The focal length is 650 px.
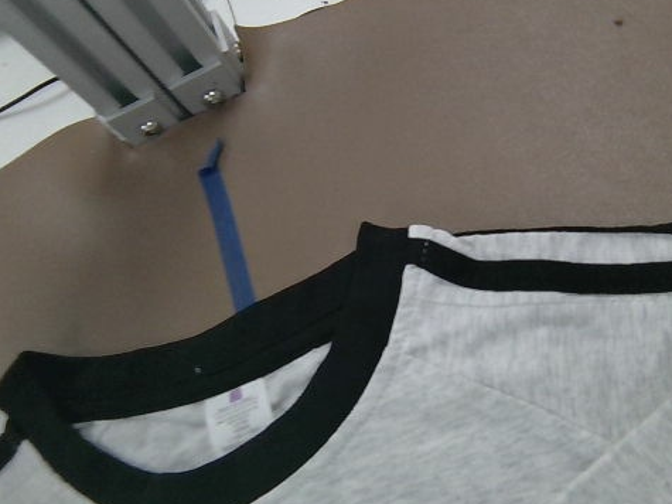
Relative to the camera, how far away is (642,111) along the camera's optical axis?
248 mm

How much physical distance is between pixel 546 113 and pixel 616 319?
90 millimetres

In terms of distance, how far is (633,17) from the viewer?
0.870 ft

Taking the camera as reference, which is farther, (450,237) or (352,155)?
(352,155)

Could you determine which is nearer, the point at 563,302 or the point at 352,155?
the point at 563,302

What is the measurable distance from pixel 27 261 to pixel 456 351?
0.211 m

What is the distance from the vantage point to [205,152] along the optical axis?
307 millimetres

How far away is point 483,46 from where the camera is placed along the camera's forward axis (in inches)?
11.16

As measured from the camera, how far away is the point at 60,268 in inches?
12.26

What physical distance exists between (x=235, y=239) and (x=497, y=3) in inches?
6.09

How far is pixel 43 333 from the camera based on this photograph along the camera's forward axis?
0.301 m

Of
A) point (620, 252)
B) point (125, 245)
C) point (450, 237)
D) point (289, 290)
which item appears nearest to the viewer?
point (620, 252)

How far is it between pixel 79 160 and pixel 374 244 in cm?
16.5

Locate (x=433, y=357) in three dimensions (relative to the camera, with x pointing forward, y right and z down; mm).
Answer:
(234, 35, 38)

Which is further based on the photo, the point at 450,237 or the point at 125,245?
the point at 125,245

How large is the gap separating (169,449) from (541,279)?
15.6 cm

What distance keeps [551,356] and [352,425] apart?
0.245ft

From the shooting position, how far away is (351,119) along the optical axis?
0.291 meters

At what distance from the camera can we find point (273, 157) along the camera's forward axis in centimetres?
29.6

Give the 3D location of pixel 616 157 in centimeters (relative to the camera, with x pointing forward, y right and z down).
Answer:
(24.4, 10.6, -3.6)

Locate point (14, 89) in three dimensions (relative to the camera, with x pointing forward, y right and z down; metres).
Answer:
(0.540, -0.253, -0.128)

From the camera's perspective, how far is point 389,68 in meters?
0.295

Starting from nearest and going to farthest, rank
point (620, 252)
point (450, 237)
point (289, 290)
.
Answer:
1. point (620, 252)
2. point (450, 237)
3. point (289, 290)
